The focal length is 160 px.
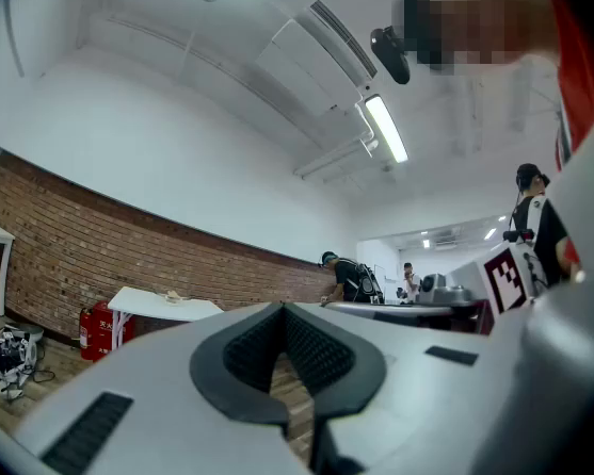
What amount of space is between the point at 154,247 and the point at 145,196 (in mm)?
491

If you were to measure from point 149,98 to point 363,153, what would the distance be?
314.0 centimetres

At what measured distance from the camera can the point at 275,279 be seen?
2.23 meters

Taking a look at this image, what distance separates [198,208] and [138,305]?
103.7cm

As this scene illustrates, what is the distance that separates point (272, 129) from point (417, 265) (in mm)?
5156

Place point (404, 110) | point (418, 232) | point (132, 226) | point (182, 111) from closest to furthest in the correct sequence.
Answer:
point (132, 226) < point (182, 111) < point (404, 110) < point (418, 232)

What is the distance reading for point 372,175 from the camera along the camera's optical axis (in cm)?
317.2

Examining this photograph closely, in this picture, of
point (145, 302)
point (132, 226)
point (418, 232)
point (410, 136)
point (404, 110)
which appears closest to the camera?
point (145, 302)

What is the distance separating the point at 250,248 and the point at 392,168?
260.6 cm

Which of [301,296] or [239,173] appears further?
[301,296]

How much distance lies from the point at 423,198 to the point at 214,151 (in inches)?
151.94

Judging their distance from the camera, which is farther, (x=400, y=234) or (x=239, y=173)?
(x=400, y=234)

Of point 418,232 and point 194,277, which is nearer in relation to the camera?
point 194,277

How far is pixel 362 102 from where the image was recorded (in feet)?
5.34

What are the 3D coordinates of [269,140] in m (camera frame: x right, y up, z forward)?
(-0.414, 1.537, 2.243)

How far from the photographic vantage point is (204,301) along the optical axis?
1.37m

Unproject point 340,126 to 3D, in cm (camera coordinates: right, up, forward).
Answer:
(70.0, 167.1, 210.2)

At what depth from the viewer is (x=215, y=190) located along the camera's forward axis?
5.189ft

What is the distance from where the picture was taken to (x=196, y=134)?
1422 mm

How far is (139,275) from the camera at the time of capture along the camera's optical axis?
106.8 cm

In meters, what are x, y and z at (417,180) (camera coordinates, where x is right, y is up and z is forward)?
(2.648, 1.179, 2.997)

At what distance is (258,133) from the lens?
6.884 ft

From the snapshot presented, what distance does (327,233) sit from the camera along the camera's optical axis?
308.2cm
